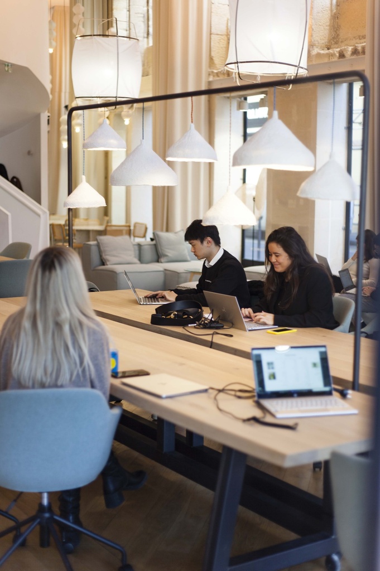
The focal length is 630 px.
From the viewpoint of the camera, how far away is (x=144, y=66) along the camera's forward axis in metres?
12.2

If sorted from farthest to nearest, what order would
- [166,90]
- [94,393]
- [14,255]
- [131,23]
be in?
[131,23] > [166,90] > [14,255] > [94,393]

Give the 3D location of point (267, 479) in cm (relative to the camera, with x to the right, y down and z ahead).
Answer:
(34, 85, 275)

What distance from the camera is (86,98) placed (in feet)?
16.3

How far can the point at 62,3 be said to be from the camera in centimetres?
1552

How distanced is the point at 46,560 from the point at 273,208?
7.17 meters

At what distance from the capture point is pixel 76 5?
348 inches

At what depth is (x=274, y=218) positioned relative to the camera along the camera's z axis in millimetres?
9125

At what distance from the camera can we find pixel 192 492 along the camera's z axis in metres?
3.29

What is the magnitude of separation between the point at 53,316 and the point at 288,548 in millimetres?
1231

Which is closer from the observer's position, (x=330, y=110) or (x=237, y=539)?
(x=237, y=539)

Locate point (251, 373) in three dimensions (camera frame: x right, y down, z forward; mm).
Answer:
(263, 375, 2676)

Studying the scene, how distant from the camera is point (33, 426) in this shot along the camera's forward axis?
2088mm

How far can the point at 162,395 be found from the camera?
2289 mm

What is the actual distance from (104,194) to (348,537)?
13.9 metres

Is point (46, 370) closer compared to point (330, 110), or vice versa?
point (46, 370)

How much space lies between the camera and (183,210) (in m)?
10.6

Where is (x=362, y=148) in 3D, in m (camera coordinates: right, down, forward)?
(0.67, -0.54, 2.46)

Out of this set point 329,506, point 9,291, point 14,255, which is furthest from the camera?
point 14,255

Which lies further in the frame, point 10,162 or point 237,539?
point 10,162

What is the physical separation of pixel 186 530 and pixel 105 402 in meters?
1.07

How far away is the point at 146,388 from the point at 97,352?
23 cm

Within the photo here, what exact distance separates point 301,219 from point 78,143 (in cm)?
804
